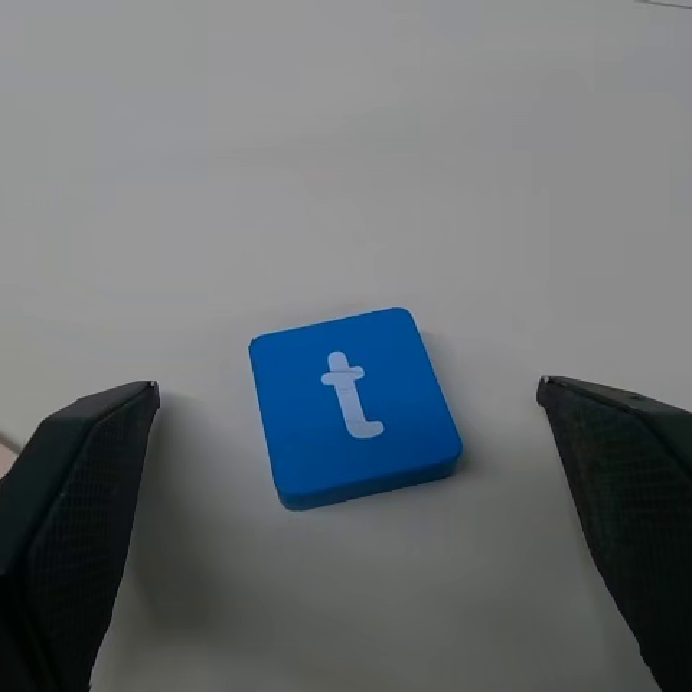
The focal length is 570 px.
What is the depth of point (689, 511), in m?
0.07
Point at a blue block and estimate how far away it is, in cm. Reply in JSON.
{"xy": [355, 414], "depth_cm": 10.1}
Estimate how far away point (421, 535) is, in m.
0.10
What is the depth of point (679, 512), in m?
0.07
